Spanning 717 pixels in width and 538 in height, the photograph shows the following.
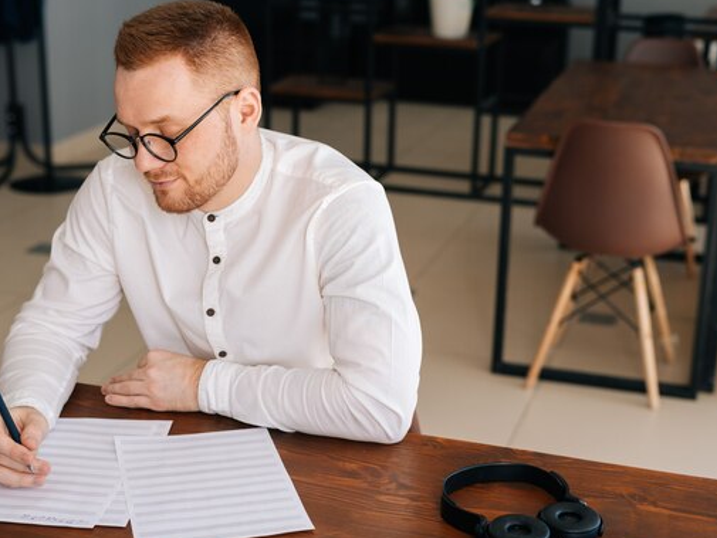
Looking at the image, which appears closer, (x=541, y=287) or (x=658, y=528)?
(x=658, y=528)

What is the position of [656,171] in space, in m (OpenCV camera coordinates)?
(0.84, -0.28, 3.39)

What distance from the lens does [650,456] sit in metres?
3.28

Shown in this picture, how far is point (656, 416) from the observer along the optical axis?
3.53 meters

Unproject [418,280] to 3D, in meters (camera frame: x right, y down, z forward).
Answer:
(0.23, 0.04, 4.63)

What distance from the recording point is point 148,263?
2.01 m

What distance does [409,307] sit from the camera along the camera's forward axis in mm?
1823

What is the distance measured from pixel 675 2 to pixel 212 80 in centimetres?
680

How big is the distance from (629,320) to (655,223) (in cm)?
86

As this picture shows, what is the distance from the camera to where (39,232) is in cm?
513

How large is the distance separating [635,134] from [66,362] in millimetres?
2007

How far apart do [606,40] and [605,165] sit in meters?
2.10

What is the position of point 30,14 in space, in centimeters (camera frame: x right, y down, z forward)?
(-156, -121, 564)

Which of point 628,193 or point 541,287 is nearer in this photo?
point 628,193

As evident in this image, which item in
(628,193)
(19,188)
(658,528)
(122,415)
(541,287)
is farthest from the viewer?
(19,188)

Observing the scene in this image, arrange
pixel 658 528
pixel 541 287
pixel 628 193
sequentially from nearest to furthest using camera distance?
1. pixel 658 528
2. pixel 628 193
3. pixel 541 287

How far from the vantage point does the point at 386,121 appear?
7311mm

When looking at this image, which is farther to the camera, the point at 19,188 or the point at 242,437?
the point at 19,188

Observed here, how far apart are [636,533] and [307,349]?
71cm

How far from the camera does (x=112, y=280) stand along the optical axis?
205 centimetres

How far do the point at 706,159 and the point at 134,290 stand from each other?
1.97 m

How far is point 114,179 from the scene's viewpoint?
6.59ft

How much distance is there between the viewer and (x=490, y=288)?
4.55 m
